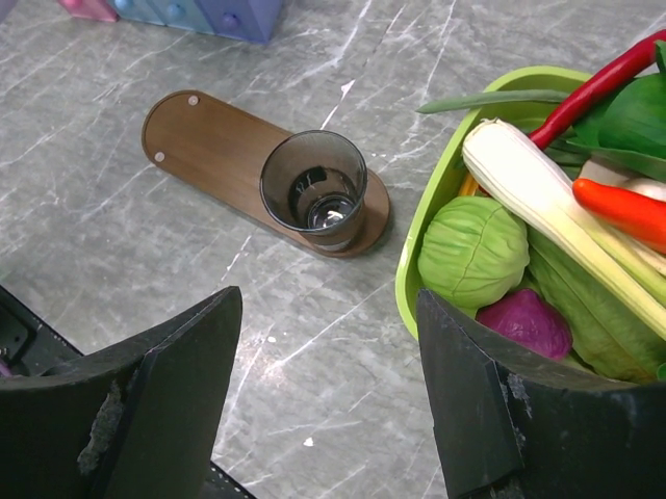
Q: how far are the fingertips from the tray at column 444, row 182? (Unit: mm)
Estimated at 247 mm.
